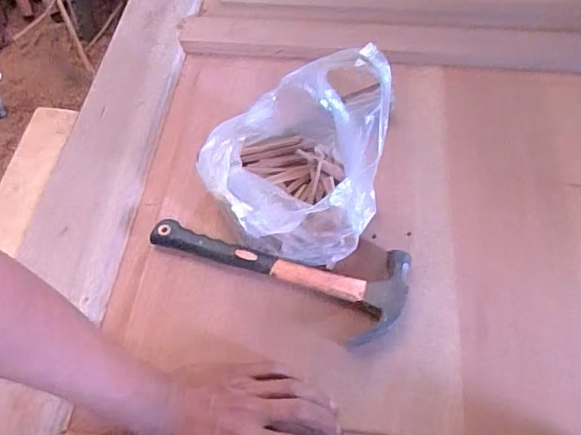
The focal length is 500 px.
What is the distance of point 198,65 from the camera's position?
707 mm

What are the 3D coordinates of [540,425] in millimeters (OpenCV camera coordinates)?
(222, 185, 447)

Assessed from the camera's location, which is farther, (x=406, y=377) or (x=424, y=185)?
(x=424, y=185)

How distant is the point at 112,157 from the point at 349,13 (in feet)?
1.34

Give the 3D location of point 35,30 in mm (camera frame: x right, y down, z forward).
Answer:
(-1090, -799, 2089)

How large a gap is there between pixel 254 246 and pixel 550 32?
554 mm

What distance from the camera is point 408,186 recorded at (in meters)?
0.57

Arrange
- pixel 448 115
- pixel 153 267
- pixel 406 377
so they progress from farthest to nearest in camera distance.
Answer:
pixel 448 115, pixel 153 267, pixel 406 377

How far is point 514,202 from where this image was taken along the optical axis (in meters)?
0.57

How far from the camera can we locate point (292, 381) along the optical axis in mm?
432

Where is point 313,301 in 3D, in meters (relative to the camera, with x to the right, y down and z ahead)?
(0.023, 0.083, 0.494)

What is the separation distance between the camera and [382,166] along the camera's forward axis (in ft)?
1.87

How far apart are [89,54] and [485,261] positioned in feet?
6.45

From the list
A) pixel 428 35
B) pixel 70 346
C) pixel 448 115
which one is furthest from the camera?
pixel 428 35

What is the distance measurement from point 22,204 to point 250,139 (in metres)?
0.27

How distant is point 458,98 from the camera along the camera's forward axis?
2.152 ft

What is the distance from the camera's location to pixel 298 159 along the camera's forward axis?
562 millimetres

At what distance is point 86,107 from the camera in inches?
25.57

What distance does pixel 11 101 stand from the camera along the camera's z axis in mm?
1967

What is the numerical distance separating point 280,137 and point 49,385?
349 mm

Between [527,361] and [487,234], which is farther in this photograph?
[487,234]

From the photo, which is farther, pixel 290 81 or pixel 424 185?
pixel 424 185
